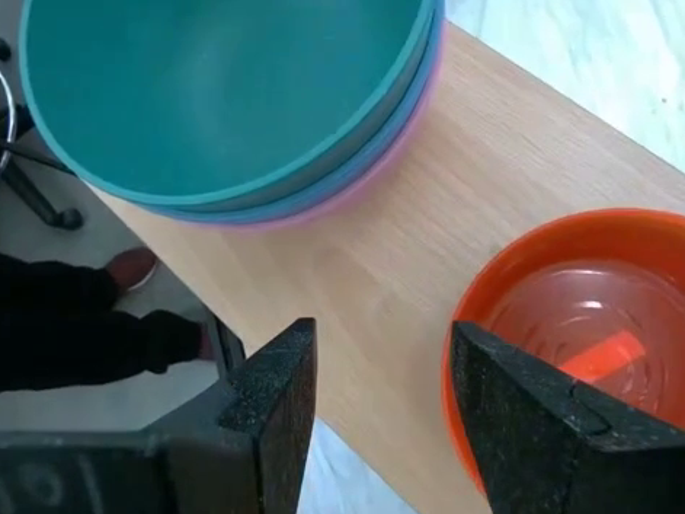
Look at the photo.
- Say the depth of the point at (553, 131). (in inches) A rough figure will do.
- 9 inches
- Next, the distance between the point at (311, 191) and the point at (322, 73). (in inches) A rough figure will do.
- 3 inches
- Tell me how far into the scene the point at (311, 191) sits, measured from the camera. (in inches) A rough figure will do.
- 6 inches
- At what distance from the camera does the point at (614, 315) appear, in inches? A rough figure will do.
- 8 inches
- depth check: the point at (42, 396) vs the point at (322, 73), which is farther
- the point at (42, 396)
